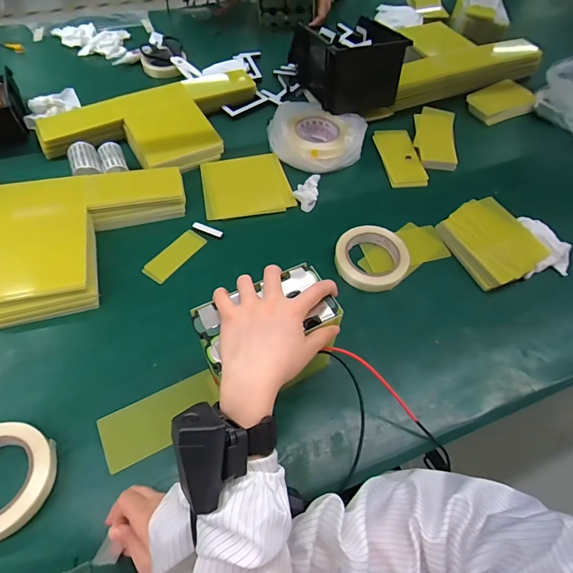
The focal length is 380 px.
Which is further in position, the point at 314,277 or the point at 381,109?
the point at 381,109

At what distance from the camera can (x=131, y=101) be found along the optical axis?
69.9cm

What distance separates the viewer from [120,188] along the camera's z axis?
1.955 feet

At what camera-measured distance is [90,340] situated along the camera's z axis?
0.510m

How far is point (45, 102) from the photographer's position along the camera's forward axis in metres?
0.729

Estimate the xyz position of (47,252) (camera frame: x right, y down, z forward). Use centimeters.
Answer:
(-33.8, -4.8, 53.2)

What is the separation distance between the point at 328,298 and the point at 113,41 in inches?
33.67

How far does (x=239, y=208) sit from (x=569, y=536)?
0.550m

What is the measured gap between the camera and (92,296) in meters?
0.519

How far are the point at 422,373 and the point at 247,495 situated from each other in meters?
0.313

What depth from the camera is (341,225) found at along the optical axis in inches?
24.97

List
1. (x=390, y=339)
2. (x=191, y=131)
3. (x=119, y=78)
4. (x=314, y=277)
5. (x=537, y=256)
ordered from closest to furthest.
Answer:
(x=314, y=277)
(x=390, y=339)
(x=537, y=256)
(x=191, y=131)
(x=119, y=78)

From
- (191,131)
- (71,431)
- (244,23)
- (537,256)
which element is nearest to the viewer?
(71,431)

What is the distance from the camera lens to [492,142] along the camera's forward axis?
90.9 cm

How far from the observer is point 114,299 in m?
0.541

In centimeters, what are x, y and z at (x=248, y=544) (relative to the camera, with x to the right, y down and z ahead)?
(-2.5, 17.1, 25.0)

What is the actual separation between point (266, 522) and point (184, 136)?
23.69 inches

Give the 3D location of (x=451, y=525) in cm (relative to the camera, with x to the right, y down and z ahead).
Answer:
(15.1, 21.9, 34.4)

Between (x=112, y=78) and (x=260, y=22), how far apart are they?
397 millimetres

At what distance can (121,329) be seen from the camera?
51.9 centimetres

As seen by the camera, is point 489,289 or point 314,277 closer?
point 314,277

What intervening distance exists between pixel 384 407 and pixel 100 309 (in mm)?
410
